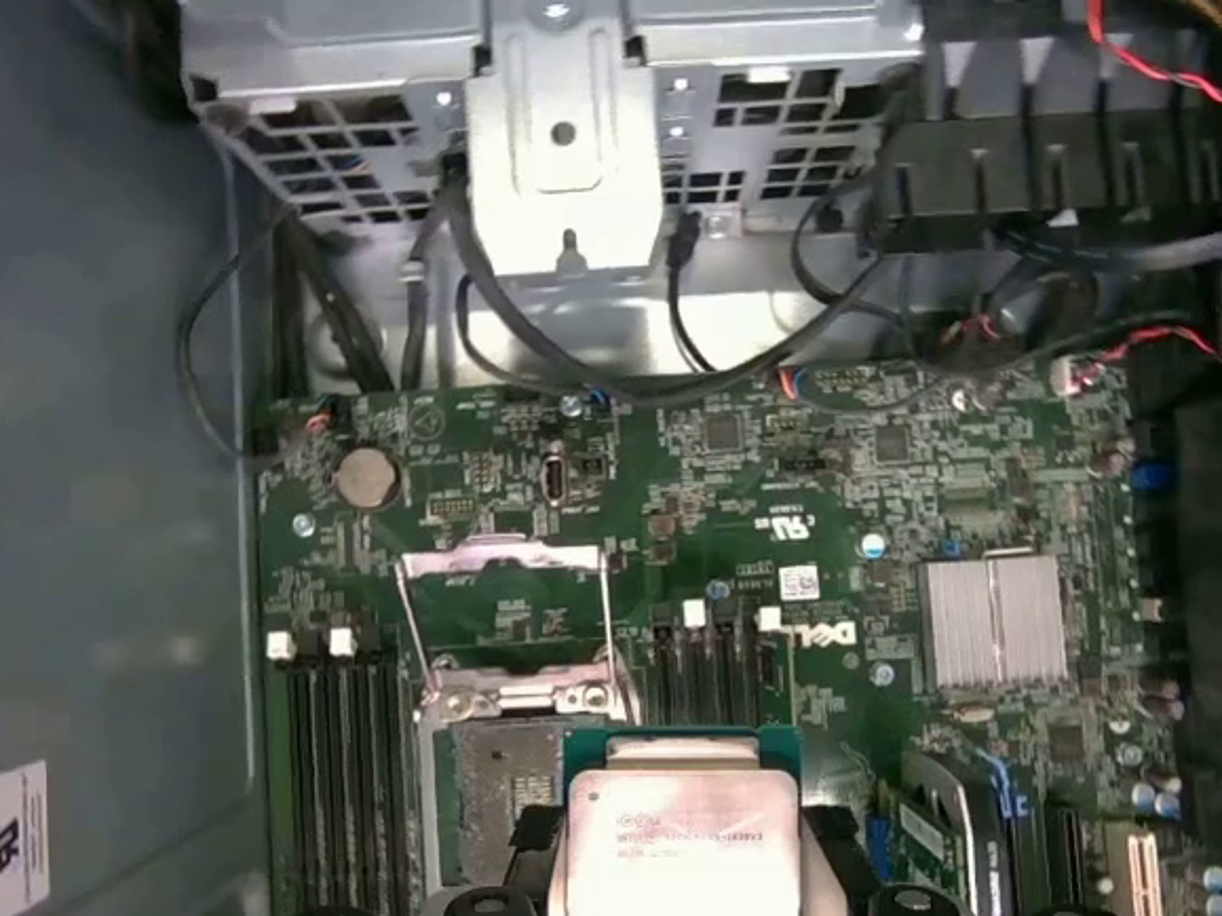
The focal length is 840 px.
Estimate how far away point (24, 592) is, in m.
0.177
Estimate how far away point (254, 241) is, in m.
0.275
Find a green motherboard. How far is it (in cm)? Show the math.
Pixel: (904, 585)
Opposite edges: (268, 641), (1152, 659)
Size in the image = √((1152 - 268)² + (659 - 641)²) = 884 px
Physical size ≈ 29.5 cm
Depth = focal length × physical size / size in the image = 840 × 29.5 / 884 = 28.0 cm
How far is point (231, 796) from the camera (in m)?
0.262
